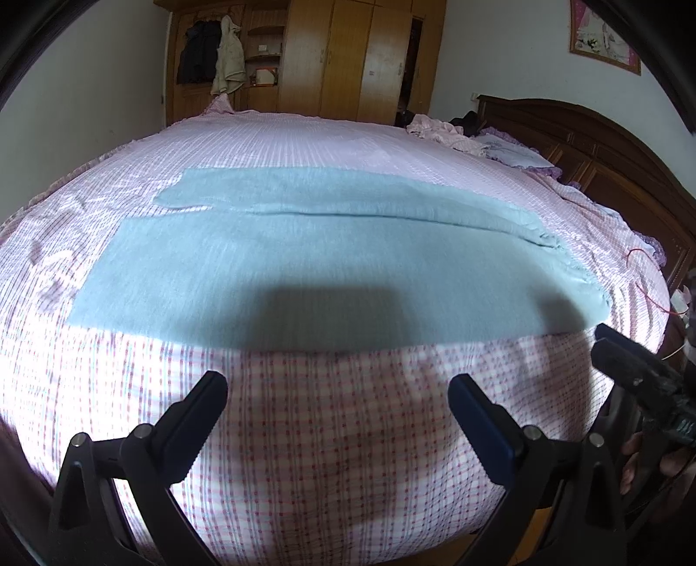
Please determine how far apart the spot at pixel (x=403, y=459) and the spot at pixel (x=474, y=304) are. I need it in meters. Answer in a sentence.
The distance of the spot at pixel (x=403, y=459) from the spot at pixel (x=474, y=304) is about 0.118 meters.
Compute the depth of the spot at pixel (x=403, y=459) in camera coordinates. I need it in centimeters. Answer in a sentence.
In camera coordinates, the spot at pixel (x=403, y=459) has a depth of 10.2 centimeters.
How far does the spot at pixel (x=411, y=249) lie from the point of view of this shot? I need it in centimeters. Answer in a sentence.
From the lens, the spot at pixel (x=411, y=249) is about 21.1 centimeters away.
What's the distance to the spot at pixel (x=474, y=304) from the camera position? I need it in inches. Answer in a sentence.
The z-distance from the camera to the spot at pixel (x=474, y=304) is 6.7 inches.
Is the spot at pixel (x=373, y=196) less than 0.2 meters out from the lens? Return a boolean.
False
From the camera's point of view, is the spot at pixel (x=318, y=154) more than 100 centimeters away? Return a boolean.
False
